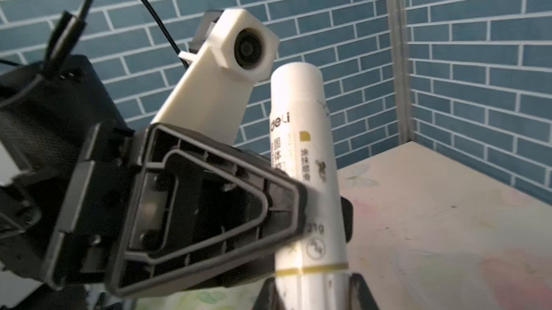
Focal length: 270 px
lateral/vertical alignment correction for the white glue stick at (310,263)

0.1 cm to the right, 1.4 cm up.

